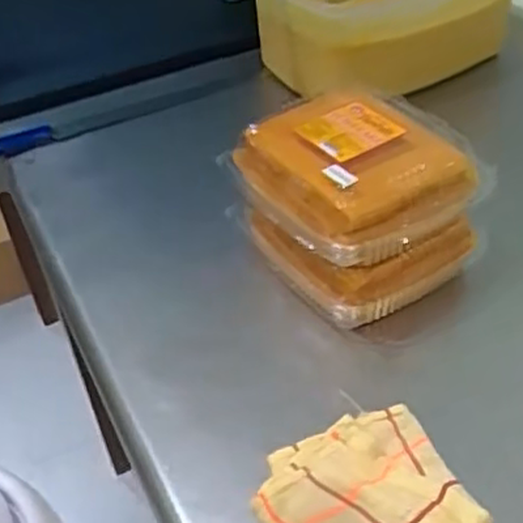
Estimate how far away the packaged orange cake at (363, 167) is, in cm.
64.8
